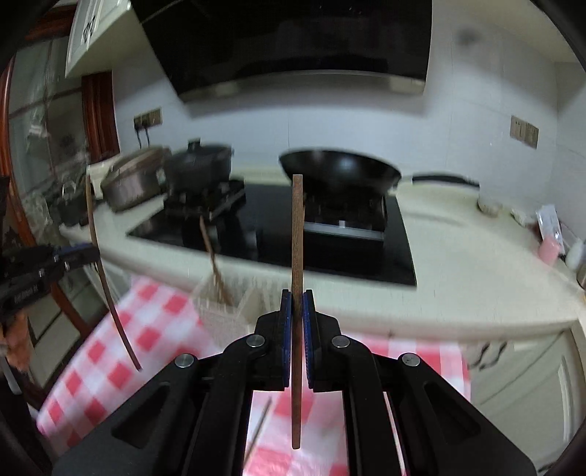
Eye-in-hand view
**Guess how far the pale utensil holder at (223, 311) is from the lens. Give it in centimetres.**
29.4

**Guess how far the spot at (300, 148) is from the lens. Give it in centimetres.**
81.6

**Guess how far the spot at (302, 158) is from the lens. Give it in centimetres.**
61.8

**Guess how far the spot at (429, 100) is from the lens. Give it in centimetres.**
56.5

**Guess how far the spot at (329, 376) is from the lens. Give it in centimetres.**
6.7

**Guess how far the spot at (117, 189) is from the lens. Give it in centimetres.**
67.8

